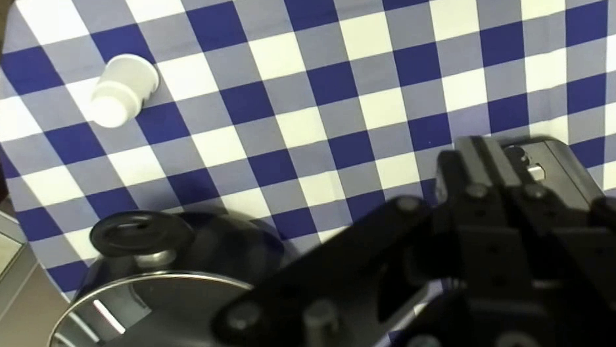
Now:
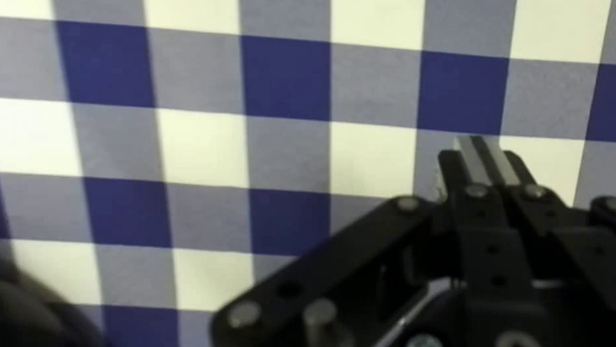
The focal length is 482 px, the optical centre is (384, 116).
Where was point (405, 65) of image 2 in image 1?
[387, 59]
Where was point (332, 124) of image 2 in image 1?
[360, 97]
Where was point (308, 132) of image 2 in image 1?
[349, 104]
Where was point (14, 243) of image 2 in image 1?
[222, 197]
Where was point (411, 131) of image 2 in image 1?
[399, 89]
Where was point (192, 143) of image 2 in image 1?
[294, 125]
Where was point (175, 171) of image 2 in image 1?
[289, 141]
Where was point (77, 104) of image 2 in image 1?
[235, 124]
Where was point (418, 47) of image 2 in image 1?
[390, 49]
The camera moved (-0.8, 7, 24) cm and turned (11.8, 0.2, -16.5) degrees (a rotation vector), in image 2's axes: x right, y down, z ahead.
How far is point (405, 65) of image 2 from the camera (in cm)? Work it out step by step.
Same point in image 1: (387, 59)
Lens distortion: small
Without the rotation = (387, 59) rotated by (-11.8, -0.2, 16.5) degrees = (387, 160)
Parallax in y = 160 − 65 = 95 px
Pixels from centre = 160 − 116 = 44 px
Depth = (focal length × move down − pixels from centre × move ahead) / parallax = (482 × 7 − 44 × 24) / 95 = (3374 − 1056) / 95 = 2318 / 95 = 24.4 cm
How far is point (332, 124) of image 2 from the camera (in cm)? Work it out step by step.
Same point in image 1: (360, 97)
Lens distortion: small
Without the rotation = (360, 97) rotated by (-11.8, -0.2, 16.5) degrees = (350, 189)
Parallax in y = 189 − 124 = 65 px
Pixels from centre = 189 − 116 = 73 px
Depth = (focal length × move down − pixels from centre × move ahead) / parallax = (482 × 7 − 73 × 24) / 65 = (3374 − 1752) / 65 = 1622 / 65 = 25.0 cm
